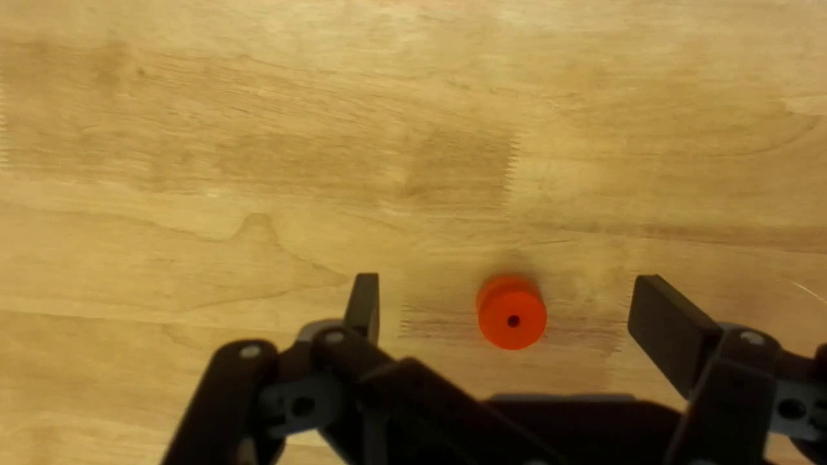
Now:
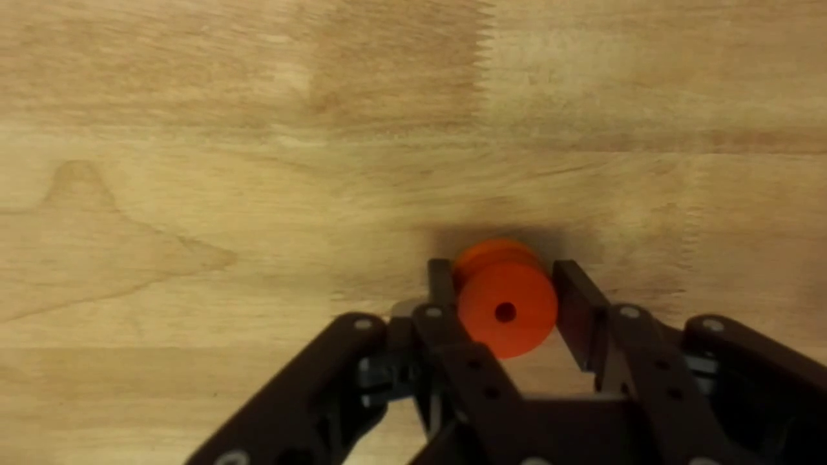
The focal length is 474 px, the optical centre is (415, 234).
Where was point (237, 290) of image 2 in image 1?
[343, 299]
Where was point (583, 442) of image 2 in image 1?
on the gripper
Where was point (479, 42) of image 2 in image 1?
[509, 163]
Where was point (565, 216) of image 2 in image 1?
[554, 269]
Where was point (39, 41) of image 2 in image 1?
[250, 143]
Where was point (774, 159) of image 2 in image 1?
[686, 244]
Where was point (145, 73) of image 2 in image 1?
[309, 166]
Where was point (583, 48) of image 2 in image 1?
[571, 171]
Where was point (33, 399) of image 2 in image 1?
[201, 360]
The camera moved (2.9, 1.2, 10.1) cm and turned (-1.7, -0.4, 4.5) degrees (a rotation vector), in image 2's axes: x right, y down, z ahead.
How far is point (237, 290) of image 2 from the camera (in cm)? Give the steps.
In image 1: (343, 299)
Lens distortion: small
Without the rotation = (343, 299) rotated by (1.7, 0.4, -4.5) degrees = (351, 290)
Parallax in x = 351 - 237 = 114 px
Pixels from centre = 351 - 415 = -64 px
Depth = (focal length · move right - pixels from centre · move ahead) / parallax = (474 · 2.9 - (-64) · 10.1) / 114 = (1374.6 - (-646.4)) / 114 = 2021 / 114 = 17.7 cm
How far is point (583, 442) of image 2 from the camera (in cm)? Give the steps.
In image 1: it moves with the camera, so can't triangulate
Depth by eye ≈ 8.4 cm
